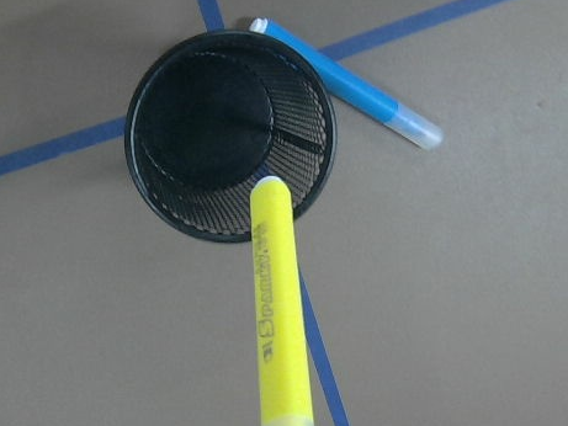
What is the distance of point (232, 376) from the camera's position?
375 millimetres

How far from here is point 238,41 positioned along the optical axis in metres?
0.238

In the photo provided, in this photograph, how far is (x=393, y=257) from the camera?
1.259 feet

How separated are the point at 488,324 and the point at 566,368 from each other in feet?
0.275

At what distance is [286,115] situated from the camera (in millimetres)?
306

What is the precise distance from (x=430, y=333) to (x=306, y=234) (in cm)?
12.1

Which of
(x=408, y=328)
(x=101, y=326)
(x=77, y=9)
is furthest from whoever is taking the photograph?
(x=408, y=328)

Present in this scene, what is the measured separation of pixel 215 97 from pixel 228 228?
0.097 meters

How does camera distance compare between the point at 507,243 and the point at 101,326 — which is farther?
the point at 507,243

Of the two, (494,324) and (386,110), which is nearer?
(386,110)

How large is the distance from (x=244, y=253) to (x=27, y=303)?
13.3cm

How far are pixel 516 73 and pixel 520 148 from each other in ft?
0.160

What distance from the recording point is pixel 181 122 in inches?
12.62

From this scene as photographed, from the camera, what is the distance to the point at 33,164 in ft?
1.028

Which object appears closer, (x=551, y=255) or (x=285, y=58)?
(x=285, y=58)

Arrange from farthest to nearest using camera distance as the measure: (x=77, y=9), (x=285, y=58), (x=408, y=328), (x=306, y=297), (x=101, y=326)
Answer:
(x=408, y=328) → (x=306, y=297) → (x=101, y=326) → (x=77, y=9) → (x=285, y=58)

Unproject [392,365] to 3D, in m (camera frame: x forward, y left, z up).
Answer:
(0.405, -0.076, -0.108)

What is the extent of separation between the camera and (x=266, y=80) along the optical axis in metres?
0.316

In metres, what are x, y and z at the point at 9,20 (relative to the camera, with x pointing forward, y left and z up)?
(0.294, 0.143, 0.100)

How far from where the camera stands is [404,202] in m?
0.376

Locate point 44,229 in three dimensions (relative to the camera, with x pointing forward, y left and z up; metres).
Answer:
(0.323, 0.138, -0.010)

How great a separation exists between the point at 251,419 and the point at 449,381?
0.147 m

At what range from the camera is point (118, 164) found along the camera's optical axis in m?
0.325
